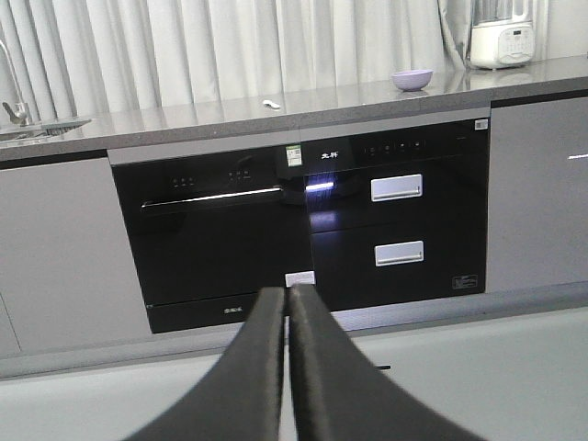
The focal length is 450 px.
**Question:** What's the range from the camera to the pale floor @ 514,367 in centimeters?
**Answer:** Somewhere near 140cm.

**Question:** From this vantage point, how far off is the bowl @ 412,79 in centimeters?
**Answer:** It's 146cm away.

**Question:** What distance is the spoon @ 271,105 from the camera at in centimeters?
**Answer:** Its depth is about 156cm.

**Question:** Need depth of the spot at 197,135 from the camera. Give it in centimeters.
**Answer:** 138cm, roughly.

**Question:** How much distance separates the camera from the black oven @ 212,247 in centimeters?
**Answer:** That's 150cm.

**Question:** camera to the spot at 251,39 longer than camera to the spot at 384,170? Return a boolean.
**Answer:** True

